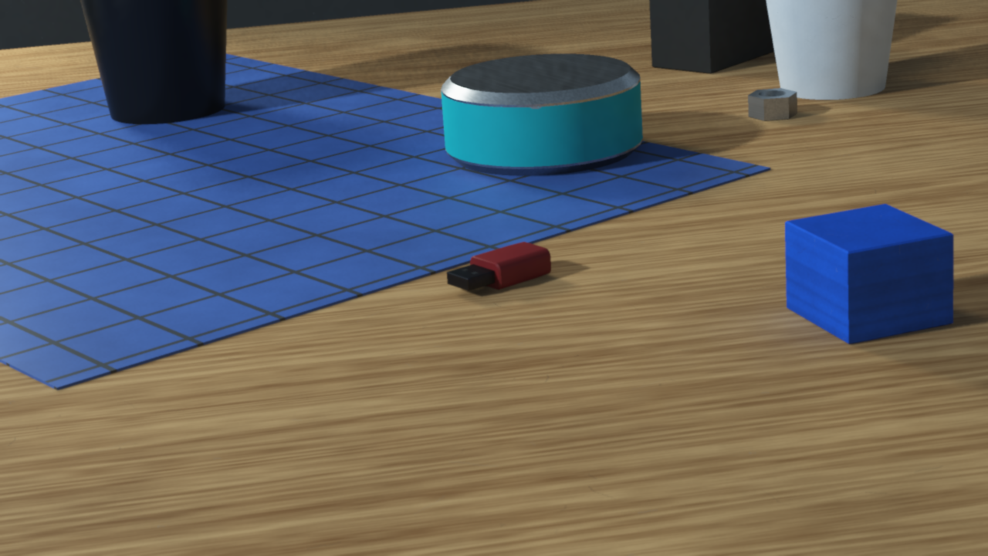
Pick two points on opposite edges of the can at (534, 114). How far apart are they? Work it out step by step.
True span ≈ 8.3 cm
Endpoints: (443, 120), (641, 109)
Apparent span = √((641 − 443)² + (120 − 109)²) = 198 px
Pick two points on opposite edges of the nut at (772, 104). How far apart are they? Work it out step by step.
True span ≈ 2.2 cm
Endpoints: (748, 104), (796, 104)
Apparent span = 796 − 748 = 48 px
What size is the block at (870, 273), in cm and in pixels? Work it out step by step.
True span ≈ 5.5 cm
Endpoints: (786, 288), (952, 259)
Apparent span = √((952 − 786)² + (288 − 259)²) = 169 px
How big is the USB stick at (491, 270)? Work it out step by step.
True span ≈ 3.8 cm
Endpoints: (448, 284), (550, 253)
Apparent span = √((550 − 448)² + (284 − 253)²) = 107 px
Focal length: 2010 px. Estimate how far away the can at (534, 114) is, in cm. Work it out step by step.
Distance from the camera = focal length × true span ÷ apparent span = 2010 × 8.3 ÷ 198 = 84.3 cm
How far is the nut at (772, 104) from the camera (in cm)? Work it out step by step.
Distance from the camera = focal length × true span ÷ apparent span = 2010 × 2.2 ÷ 48 = 92.1 cm
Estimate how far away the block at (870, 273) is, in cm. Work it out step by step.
Distance from the camera = focal length × true span ÷ apparent span = 2010 × 5.5 ÷ 169 = 65.4 cm
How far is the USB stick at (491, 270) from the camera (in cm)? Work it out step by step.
Distance from the camera = focal length × true span ÷ apparent span = 2010 × 3.8 ÷ 107 = 71.4 cm
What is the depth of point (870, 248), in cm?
61.3
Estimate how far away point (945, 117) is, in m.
0.884
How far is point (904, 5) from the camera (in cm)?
113.8
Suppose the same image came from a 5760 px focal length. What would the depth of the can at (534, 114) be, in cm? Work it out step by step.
Distance from the camera = focal length × true span ÷ apparent span = 5760 × 8.3 ÷ 198 = 241.5 cm
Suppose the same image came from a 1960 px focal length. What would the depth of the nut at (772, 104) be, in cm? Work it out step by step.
Distance from the camera = focal length × true span ÷ apparent span = 1960 × 2.2 ÷ 48 = 89.8 cm
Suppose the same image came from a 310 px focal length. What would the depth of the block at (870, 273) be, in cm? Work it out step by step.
Distance from the camera = focal length × true span ÷ apparent span = 310 × 5.5 ÷ 169 = 10.1 cm
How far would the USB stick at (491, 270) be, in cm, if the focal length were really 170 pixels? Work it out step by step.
Distance from the camera = focal length × true span ÷ apparent span = 170 × 3.8 ÷ 107 = 6.0 cm
